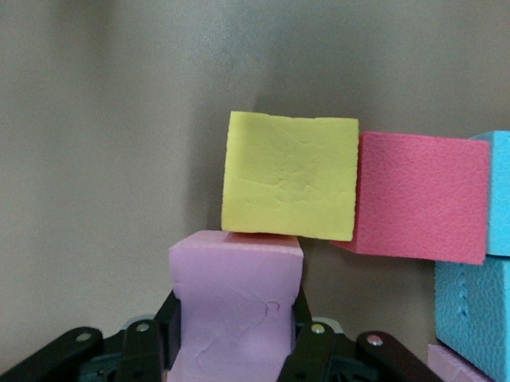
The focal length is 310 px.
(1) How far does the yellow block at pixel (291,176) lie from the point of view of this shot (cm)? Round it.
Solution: 15 cm.
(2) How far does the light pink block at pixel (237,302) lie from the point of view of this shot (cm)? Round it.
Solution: 13 cm.
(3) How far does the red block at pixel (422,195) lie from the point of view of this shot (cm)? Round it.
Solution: 15 cm.
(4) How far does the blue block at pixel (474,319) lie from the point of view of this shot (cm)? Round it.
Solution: 16 cm.
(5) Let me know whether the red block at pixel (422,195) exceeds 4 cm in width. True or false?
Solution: True
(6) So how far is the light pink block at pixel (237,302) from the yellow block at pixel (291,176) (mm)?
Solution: Estimated: 63 mm.
